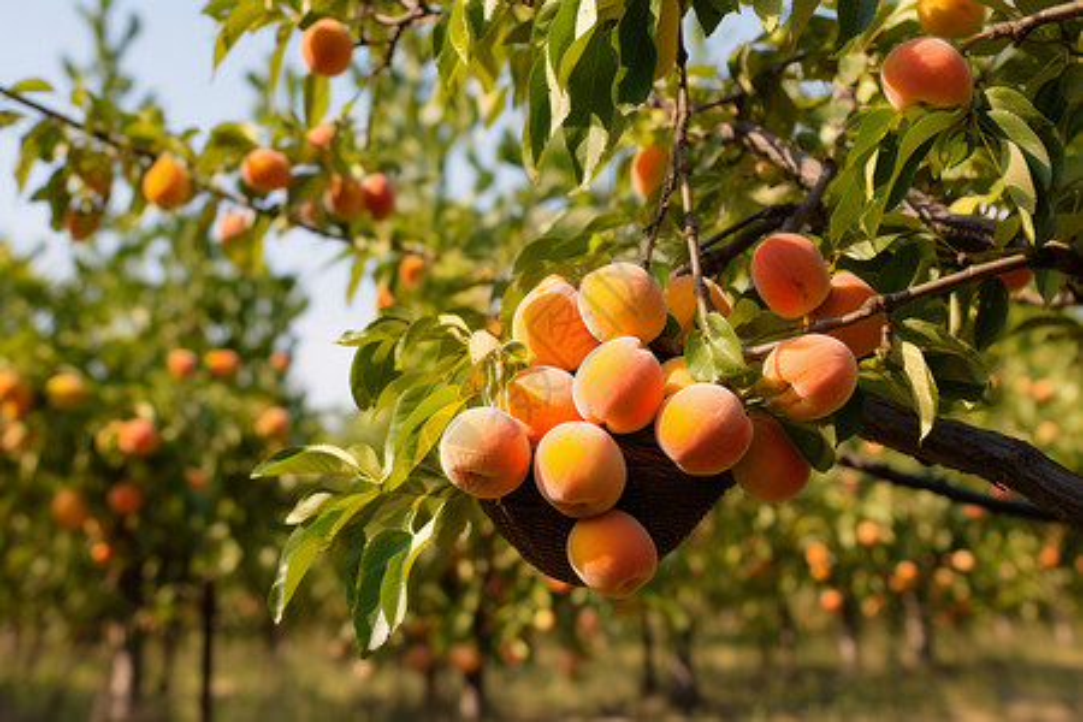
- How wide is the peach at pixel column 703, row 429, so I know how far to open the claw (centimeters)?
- It's about 6.7 centimetres across.
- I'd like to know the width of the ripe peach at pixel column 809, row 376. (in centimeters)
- Roughly 6.9 centimetres.
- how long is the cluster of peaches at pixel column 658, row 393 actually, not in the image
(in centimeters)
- Roughly 32.5 centimetres.
